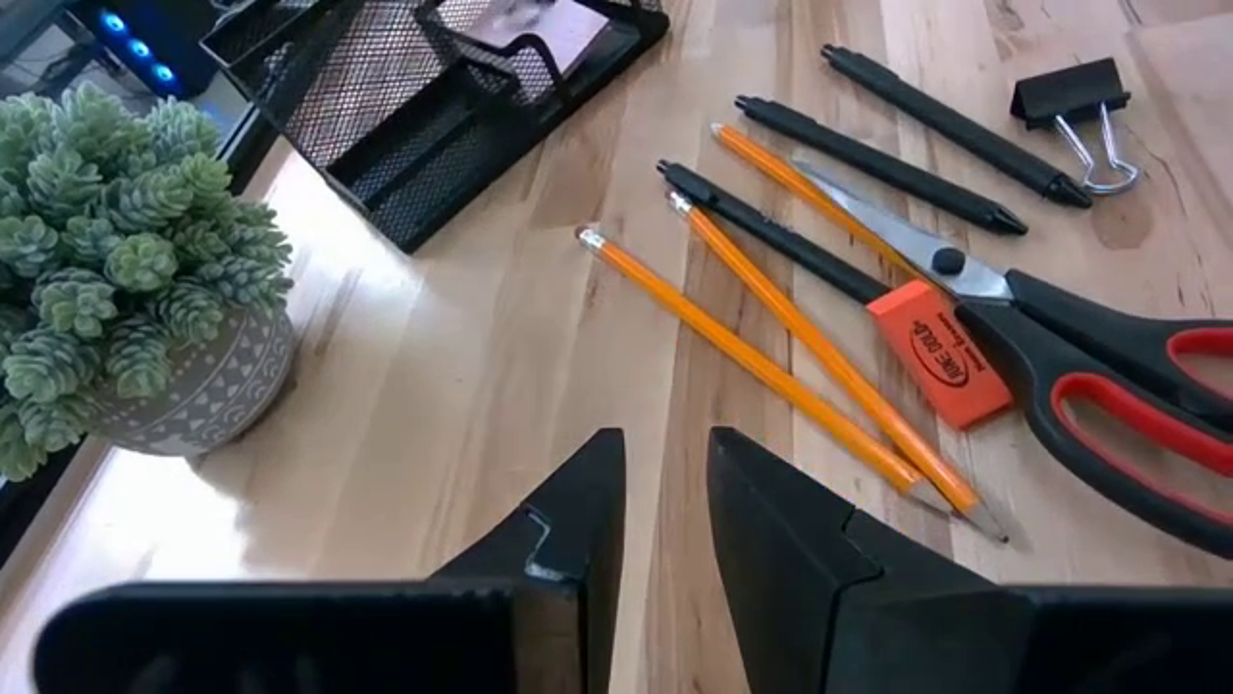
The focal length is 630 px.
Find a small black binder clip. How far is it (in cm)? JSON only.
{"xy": [1064, 97], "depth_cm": 23.9}
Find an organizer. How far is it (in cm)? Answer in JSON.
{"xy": [413, 106], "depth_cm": 34.4}
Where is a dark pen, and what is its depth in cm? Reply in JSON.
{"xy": [1016, 162], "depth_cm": 23.3}
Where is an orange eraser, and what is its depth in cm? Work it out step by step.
Position in the image: (944, 359)
Edges: (894, 290), (983, 416)
Size in pixels = √((983 - 894)² + (416 - 290)²) = 154 px
Physical size ≈ 4.9 cm
Distance from the camera = focal length · physical size / size in pixels = 630 · 4.9 / 154 = 20.0 cm
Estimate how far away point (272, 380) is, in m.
0.285
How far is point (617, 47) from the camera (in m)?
0.361
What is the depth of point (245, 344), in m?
0.268
